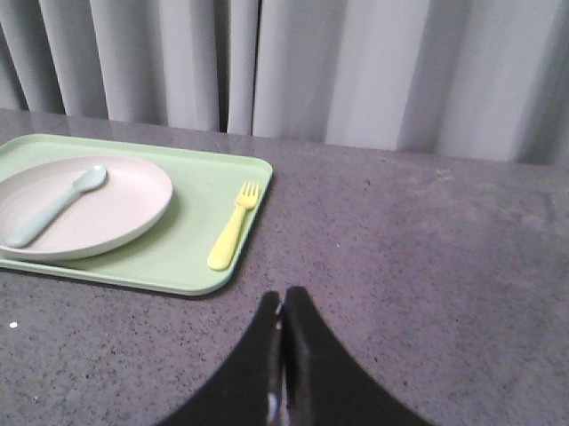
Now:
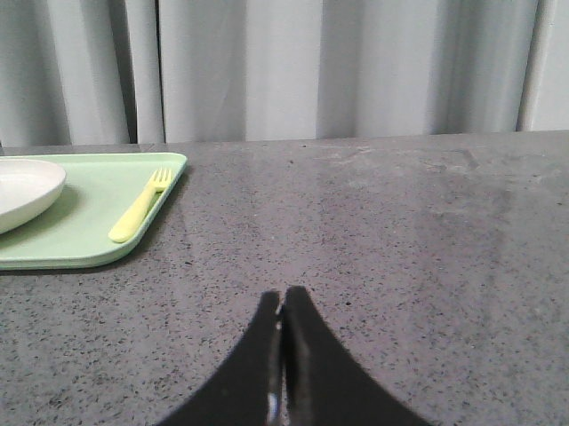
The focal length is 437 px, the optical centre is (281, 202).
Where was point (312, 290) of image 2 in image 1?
[375, 360]
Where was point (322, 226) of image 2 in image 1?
[390, 280]
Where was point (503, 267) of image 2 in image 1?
[553, 368]
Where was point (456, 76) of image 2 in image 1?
[556, 106]
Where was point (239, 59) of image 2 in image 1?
[333, 65]
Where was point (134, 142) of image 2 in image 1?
[224, 131]
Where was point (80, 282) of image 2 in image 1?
[185, 310]
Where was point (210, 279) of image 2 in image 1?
hidden
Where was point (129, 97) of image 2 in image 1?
[223, 87]
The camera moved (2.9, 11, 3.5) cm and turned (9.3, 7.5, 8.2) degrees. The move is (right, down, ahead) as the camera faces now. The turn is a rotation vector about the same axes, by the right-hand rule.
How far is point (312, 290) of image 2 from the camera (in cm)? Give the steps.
Same point in image 1: (375, 360)
Lens distortion: small
Without the rotation = (375, 360) rotated by (-9.3, -7.5, -8.2) degrees = (349, 429)
Disparity in y = 429 − 290 = 139 px
Pixels from centre = 429 − 202 = 227 px
Depth = (focal length × move down − pixels from centre × move ahead) / disparity = (437 × 11 − 227 × 3.5) / 139 = (4807 − 794.5) / 139 = 4012.5 / 139 = 28.9 cm
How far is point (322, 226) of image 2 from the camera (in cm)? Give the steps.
Same point in image 1: (390, 280)
Lens distortion: small
Without the rotation = (390, 280) rotated by (-9.3, -7.5, -8.2) degrees = (349, 340)
Disparity in y = 340 − 226 = 114 px
Pixels from centre = 340 − 202 = 138 px
Depth = (focal length × move down − pixels from centre × move ahead) / disparity = (437 × 11 − 138 × 3.5) / 114 = (4807 − 483) / 114 = 4324 / 114 = 37.9 cm
